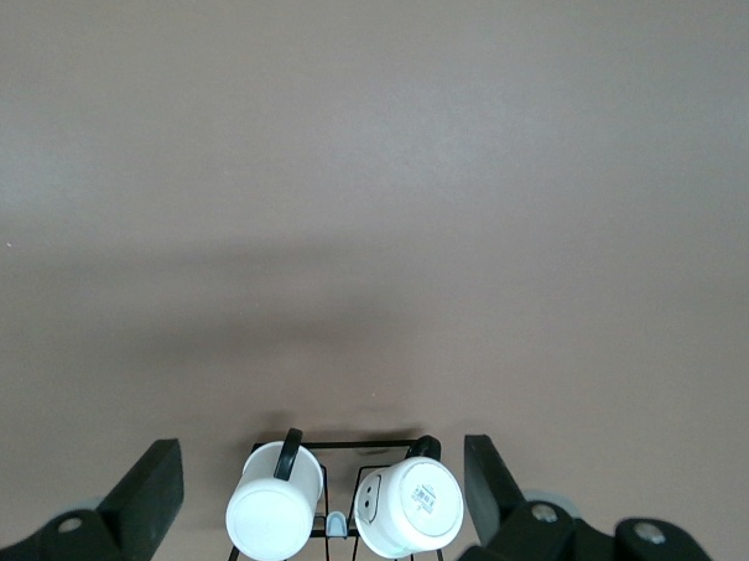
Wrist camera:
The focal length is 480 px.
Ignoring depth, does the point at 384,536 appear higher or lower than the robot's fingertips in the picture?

lower

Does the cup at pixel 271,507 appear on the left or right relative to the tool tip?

left

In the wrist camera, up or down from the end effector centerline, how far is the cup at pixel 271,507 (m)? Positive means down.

0.216

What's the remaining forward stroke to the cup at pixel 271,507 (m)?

0.297

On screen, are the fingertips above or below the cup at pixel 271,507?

above

